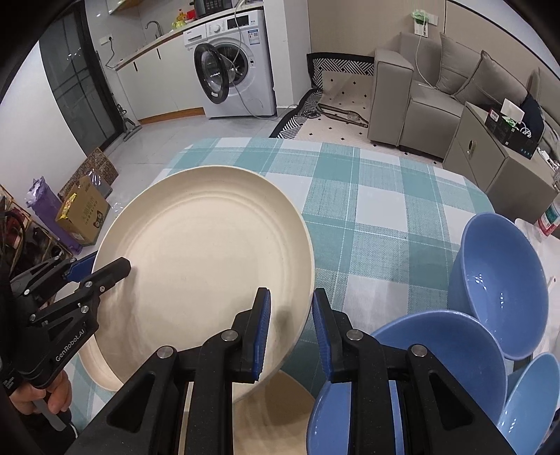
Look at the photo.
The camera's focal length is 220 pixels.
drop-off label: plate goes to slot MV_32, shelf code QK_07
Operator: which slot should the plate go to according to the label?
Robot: the plate should go to slot MV_32.
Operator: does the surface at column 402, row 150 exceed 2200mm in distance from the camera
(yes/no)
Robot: no
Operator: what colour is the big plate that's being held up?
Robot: it's a cream colour.
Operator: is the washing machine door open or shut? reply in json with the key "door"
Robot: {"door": "open"}
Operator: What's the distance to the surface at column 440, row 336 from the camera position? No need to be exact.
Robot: 130mm
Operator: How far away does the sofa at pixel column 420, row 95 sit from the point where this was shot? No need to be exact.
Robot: 799mm
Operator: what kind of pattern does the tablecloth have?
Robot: a checked pattern
